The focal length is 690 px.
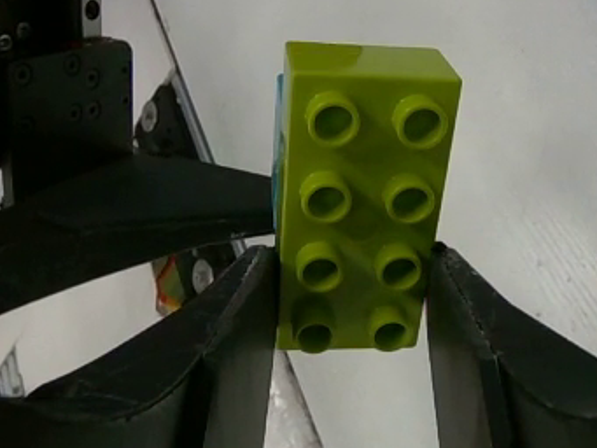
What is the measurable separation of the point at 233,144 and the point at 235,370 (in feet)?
1.549

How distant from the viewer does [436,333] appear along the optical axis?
126 millimetres

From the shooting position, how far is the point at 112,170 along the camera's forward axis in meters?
0.217

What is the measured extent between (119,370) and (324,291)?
6.1cm

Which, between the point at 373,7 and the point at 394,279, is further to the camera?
the point at 373,7

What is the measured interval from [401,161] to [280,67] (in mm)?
400

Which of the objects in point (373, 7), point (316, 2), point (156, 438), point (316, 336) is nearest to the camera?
point (156, 438)

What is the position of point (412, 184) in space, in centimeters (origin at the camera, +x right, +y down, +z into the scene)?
(2.1, -0.7, 12.8)

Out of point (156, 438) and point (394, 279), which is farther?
point (394, 279)

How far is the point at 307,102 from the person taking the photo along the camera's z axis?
0.124m

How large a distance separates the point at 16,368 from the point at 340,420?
615 millimetres

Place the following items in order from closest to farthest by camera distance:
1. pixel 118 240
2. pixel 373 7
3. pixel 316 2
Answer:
1. pixel 118 240
2. pixel 373 7
3. pixel 316 2

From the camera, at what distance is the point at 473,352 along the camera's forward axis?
3.41 inches

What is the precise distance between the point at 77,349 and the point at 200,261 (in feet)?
0.912

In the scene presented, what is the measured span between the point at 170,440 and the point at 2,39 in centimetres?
15.0

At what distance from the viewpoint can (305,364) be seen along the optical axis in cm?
48.9

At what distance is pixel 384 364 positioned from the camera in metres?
0.429

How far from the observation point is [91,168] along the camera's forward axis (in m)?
0.218

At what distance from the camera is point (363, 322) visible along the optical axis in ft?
0.481

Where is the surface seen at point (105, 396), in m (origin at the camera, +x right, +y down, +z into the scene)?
(-0.019, 0.017, 0.073)

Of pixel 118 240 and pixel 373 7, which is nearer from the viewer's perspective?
pixel 118 240

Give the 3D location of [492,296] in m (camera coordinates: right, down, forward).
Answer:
(0.031, 0.011, 0.108)

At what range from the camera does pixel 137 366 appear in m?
0.086
